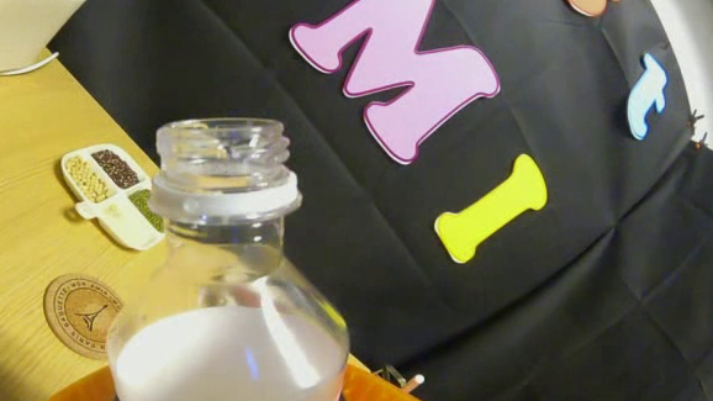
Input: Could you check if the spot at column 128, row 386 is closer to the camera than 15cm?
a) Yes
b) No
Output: a) Yes
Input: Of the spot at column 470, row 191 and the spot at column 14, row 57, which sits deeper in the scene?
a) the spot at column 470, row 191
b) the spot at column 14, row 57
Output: a) the spot at column 470, row 191
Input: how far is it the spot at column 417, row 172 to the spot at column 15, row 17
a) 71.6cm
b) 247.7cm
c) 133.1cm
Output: a) 71.6cm
